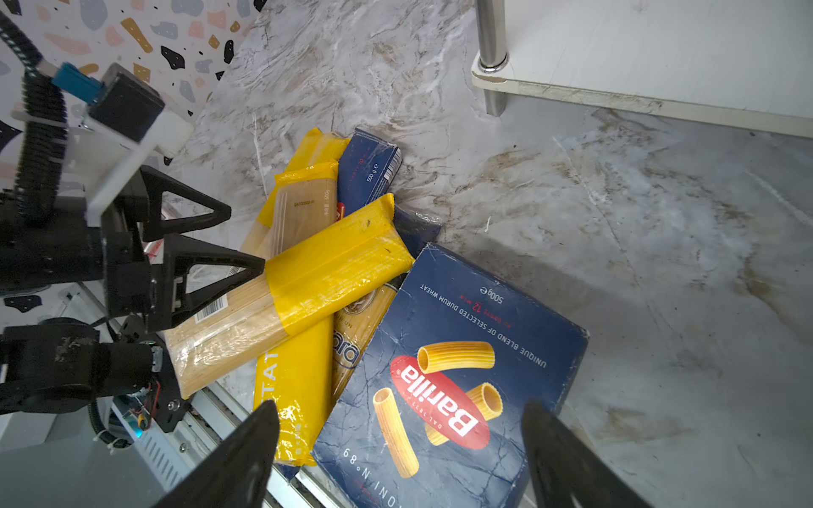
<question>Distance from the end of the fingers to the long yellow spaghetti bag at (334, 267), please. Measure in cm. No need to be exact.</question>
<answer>21 cm away.</answer>
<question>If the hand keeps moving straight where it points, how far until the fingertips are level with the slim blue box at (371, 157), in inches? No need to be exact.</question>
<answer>I'd say 12 in.</answer>
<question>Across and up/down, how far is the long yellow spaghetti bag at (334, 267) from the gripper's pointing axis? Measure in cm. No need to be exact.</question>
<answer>Move 7 cm left and 6 cm down.</answer>
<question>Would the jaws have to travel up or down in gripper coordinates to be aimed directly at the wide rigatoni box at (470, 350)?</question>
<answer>Move down.</answer>
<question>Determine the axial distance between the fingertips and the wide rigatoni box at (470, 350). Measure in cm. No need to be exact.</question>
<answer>Approximately 10 cm.</answer>
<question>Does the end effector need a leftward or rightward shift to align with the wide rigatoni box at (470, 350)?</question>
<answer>Right, judging by the image.</answer>
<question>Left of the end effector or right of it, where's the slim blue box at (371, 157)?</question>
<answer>I'm going with left.</answer>
